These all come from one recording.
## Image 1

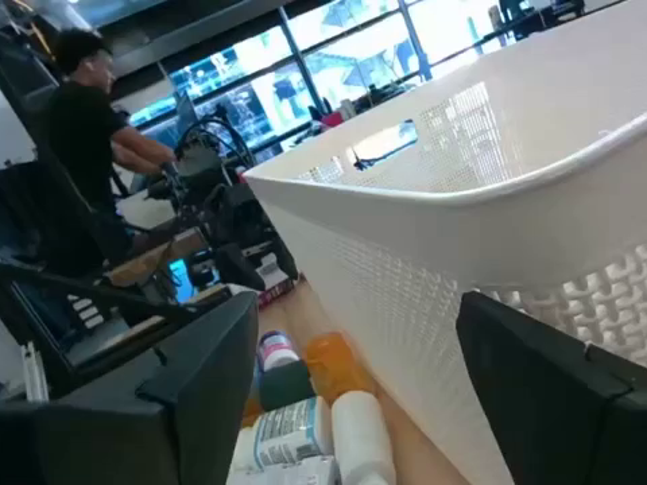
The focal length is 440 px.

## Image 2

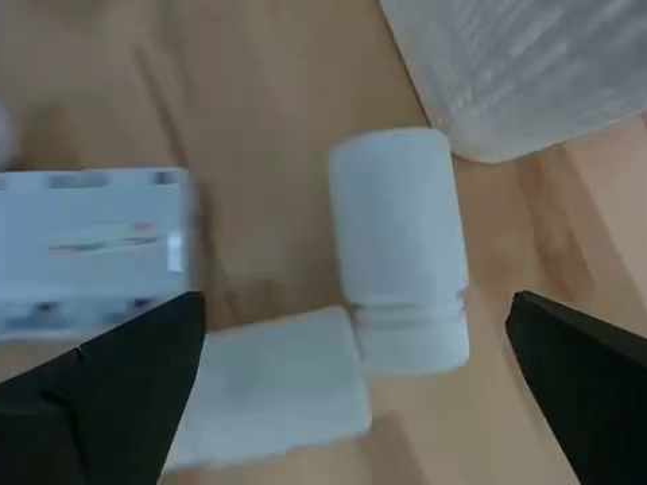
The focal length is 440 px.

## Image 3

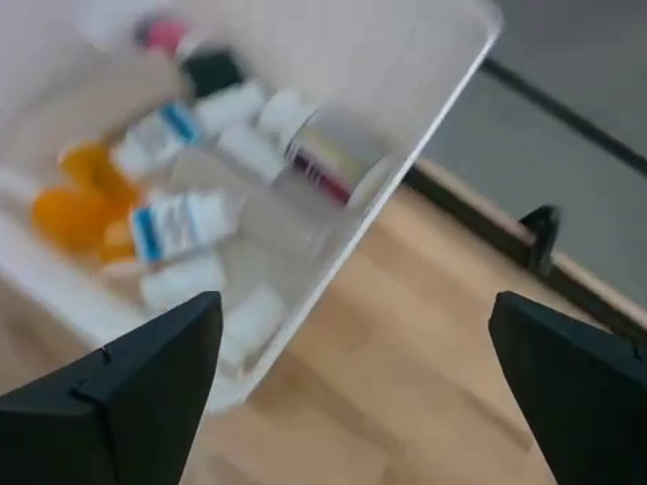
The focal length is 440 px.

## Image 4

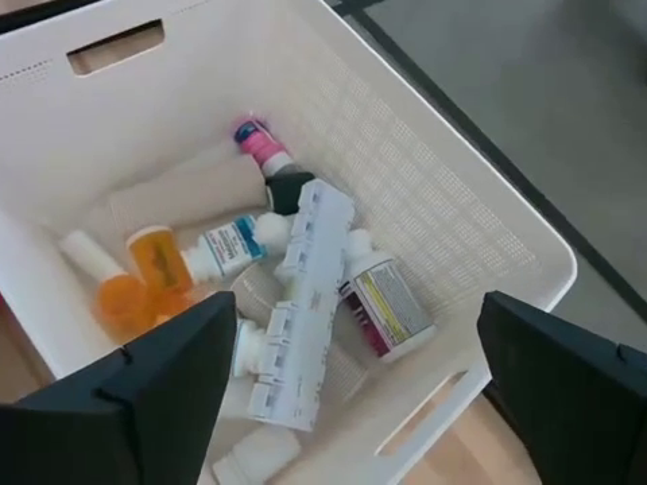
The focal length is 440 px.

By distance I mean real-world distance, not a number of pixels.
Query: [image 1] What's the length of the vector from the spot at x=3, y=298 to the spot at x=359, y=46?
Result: 386.3 centimetres or so.
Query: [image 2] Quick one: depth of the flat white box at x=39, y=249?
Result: It's about 13.7 centimetres away.
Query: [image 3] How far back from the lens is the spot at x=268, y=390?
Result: Roughly 39.5 centimetres from the viewpoint.
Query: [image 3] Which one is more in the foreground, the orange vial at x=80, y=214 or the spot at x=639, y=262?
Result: Closer: the orange vial at x=80, y=214
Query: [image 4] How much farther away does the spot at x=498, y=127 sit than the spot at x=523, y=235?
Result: The spot at x=498, y=127 is farther by 160.7 centimetres.
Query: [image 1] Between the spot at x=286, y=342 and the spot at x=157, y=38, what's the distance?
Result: The distance is about 374.9 centimetres.
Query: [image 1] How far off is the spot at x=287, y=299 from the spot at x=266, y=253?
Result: My estimate is 9.6 centimetres.
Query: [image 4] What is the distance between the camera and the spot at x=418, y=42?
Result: Around 208.3 centimetres.
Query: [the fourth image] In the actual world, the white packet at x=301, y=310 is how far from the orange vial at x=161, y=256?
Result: 15.5 centimetres or so.
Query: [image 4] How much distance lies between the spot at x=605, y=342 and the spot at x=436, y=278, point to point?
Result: Looks like 36.0 centimetres.
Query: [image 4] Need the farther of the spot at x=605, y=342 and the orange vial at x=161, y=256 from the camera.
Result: The orange vial at x=161, y=256 is the more distant one.
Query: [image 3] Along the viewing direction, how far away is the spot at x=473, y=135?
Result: It's about 161.4 centimetres away.
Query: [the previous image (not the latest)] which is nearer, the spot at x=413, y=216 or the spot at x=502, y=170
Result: That's the spot at x=413, y=216.
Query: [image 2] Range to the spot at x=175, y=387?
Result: Approximately 9.0 centimetres.
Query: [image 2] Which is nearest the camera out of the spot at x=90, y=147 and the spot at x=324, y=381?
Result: Closer: the spot at x=324, y=381
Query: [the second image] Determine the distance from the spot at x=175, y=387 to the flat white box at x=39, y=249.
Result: ~8.0 centimetres
